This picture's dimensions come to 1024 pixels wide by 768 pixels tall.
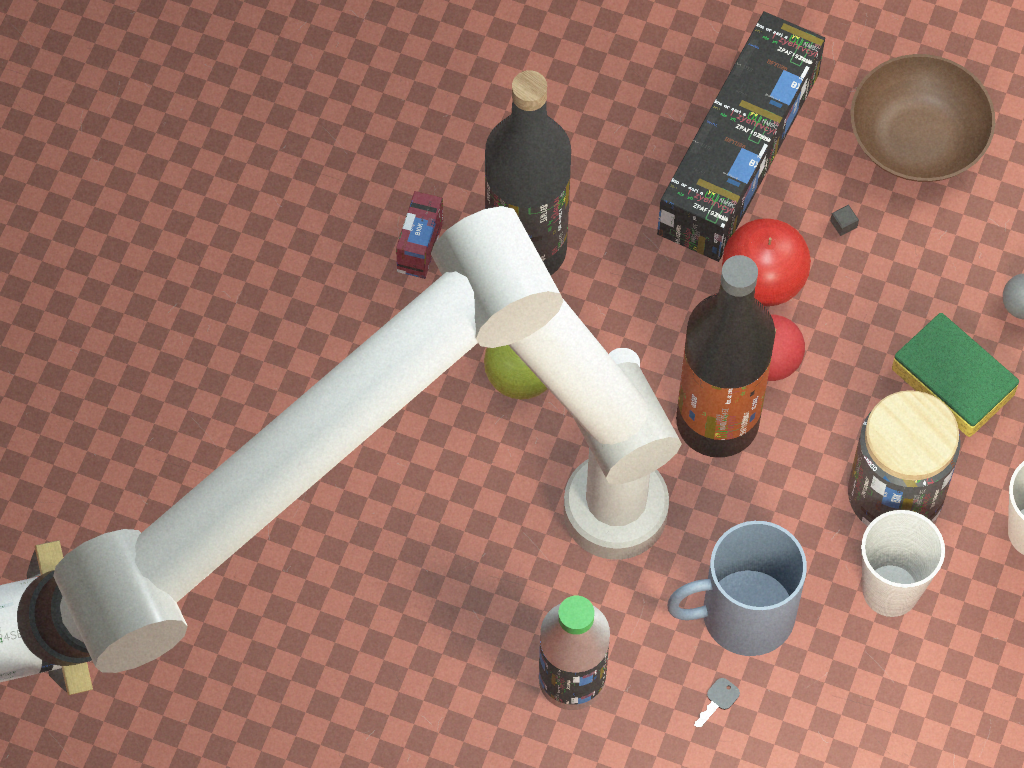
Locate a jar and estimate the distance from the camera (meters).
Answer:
(904, 457), 2.920 meters

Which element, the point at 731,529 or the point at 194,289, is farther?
the point at 194,289

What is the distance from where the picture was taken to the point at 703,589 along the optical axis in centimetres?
291.5

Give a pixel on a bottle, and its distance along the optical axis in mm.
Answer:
[531, 169], 2959 mm

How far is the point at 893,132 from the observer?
126.24 inches

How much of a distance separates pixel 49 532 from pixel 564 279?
0.527 metres

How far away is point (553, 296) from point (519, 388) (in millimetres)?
580

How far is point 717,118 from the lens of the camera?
3135 mm

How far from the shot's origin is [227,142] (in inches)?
126.08

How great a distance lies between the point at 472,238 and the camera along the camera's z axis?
8.113ft

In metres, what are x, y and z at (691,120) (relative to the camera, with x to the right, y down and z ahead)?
(0.170, -0.250, 3.215)

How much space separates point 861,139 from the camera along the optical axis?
3175 millimetres

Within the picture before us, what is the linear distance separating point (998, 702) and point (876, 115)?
58.7 centimetres

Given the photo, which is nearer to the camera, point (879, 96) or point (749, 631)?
point (749, 631)

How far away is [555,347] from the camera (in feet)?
8.497

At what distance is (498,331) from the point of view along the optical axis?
2484 millimetres

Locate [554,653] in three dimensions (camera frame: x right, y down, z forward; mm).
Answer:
(36, 227, 2865)

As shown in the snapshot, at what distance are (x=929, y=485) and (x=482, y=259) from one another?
629 mm
